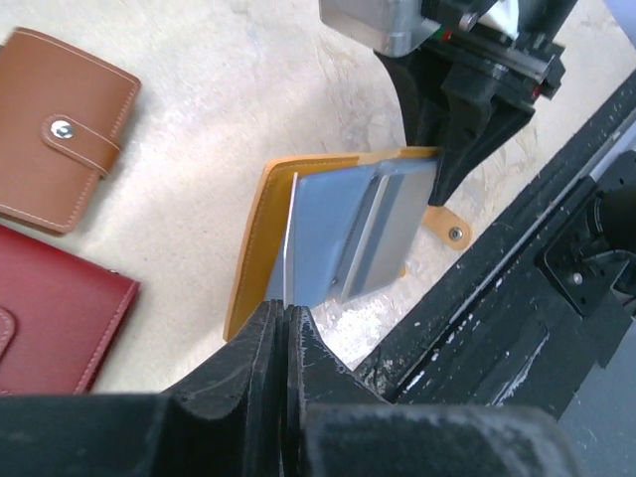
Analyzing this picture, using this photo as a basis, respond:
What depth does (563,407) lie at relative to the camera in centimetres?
34.7

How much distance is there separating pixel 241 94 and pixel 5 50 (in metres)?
0.140

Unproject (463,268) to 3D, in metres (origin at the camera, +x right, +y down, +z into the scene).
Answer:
(0.119, 0.025, 0.353)

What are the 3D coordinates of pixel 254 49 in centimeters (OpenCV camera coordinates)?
(-4.7, -14.1, 31.8)

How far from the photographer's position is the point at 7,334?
0.200m

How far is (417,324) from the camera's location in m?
0.332

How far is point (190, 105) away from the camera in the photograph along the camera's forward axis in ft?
0.946

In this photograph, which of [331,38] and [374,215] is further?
[331,38]

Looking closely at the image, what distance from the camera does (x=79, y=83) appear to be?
0.796 ft

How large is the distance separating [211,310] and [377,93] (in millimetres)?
219

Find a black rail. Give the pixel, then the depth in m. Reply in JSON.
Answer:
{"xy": [497, 298], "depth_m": 0.351}

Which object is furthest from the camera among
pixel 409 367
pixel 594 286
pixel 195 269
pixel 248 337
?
pixel 594 286

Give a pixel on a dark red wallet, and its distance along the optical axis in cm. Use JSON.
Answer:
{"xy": [0, 308], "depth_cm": 20.3}

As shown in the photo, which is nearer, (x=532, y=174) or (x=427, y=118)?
(x=427, y=118)

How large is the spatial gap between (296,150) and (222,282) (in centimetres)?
11.1

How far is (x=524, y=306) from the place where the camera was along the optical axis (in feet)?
1.177

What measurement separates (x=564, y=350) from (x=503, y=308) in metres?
0.068

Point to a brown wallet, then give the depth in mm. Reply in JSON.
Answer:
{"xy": [30, 119], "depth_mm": 229}

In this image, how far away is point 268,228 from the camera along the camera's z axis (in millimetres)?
179

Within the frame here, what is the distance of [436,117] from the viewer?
24.5cm
